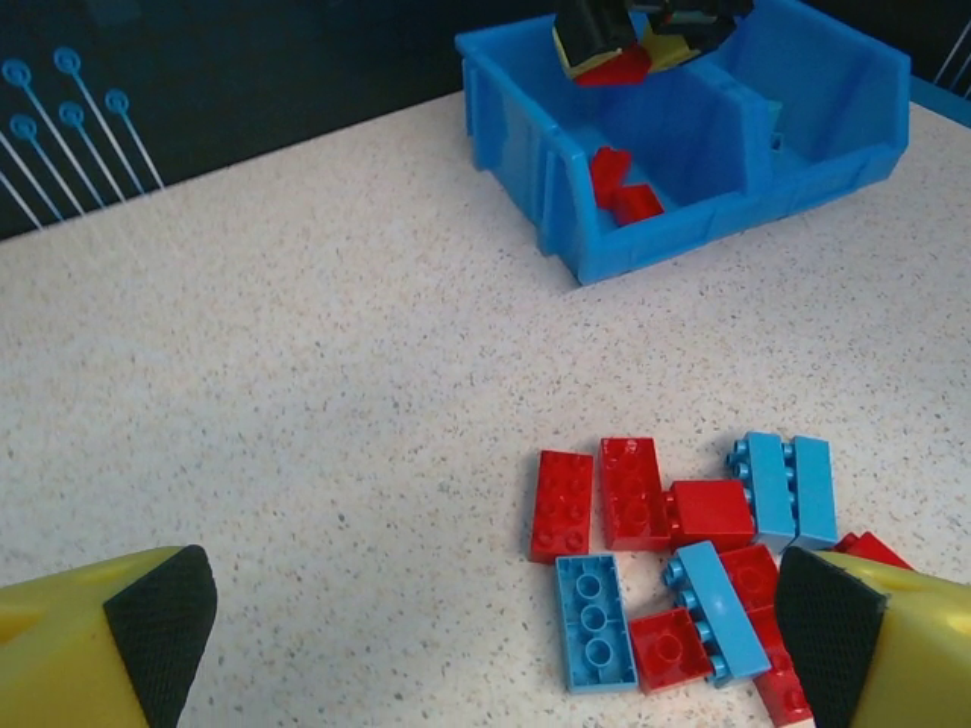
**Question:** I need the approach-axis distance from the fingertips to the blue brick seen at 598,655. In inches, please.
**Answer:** about 4.9 in

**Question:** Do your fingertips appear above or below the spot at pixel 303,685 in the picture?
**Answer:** above

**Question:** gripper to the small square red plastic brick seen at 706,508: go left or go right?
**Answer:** right

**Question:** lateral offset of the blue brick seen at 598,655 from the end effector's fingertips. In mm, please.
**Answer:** 52 mm to the right

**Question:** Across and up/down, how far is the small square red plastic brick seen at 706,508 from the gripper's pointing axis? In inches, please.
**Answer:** 4.5 in to the right / 5.6 in down

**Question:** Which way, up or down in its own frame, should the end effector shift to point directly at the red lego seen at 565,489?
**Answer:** down

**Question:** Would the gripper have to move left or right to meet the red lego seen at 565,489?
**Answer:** right

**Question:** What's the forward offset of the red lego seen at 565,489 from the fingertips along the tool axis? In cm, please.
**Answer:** about 20.6 cm

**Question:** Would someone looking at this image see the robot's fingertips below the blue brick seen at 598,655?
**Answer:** no

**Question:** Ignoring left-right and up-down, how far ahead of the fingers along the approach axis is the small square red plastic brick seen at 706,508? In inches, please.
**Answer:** about 7.2 in

